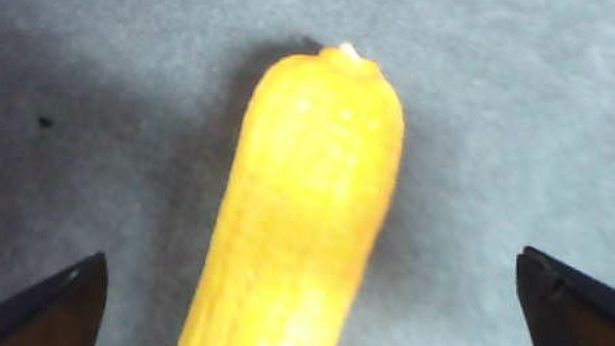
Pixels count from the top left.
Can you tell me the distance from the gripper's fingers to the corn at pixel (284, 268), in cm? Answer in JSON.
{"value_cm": 1.1}
